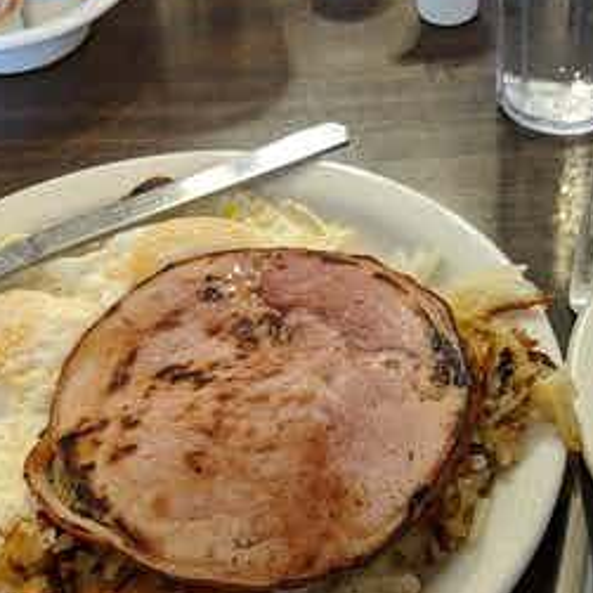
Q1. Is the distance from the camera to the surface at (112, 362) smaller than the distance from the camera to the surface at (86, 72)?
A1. Yep.

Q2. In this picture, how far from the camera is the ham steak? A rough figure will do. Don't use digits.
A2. Four hundred twenty-two millimetres.

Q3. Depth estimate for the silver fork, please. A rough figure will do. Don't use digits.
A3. Four hundred forty-five millimetres.

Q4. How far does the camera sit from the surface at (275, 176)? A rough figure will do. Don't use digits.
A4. Five hundred thirty-nine millimetres.

